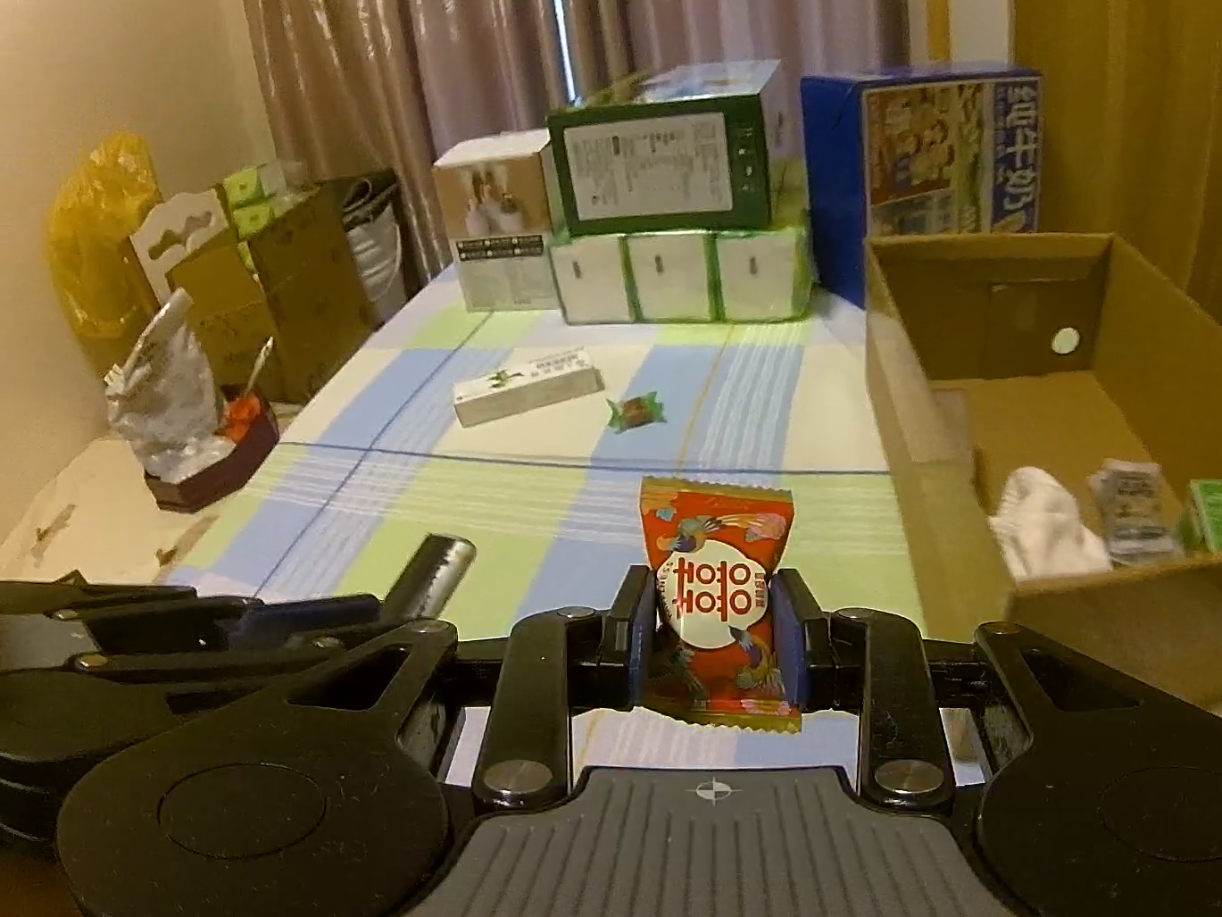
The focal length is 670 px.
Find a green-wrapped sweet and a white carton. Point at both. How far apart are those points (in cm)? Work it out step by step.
Green-wrapped sweet: pixel (636, 410), depth: about 53.7 cm
White carton: pixel (527, 387), depth: about 56.3 cm
Gap across the image: about 10.0 cm
Depth gap = 56.3 - 53.7 = 2.6 cm
Total distance = sqrt(gap across the image^2 + depth gap^2) = sqrt(10.0^2 + 2.6^2) = 10.3 cm
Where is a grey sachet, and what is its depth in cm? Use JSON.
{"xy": [1130, 512], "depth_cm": 36.1}
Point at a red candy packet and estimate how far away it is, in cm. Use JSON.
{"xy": [719, 593], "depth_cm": 14.0}
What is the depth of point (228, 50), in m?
1.447
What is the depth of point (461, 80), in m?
1.489
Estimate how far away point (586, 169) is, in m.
0.591
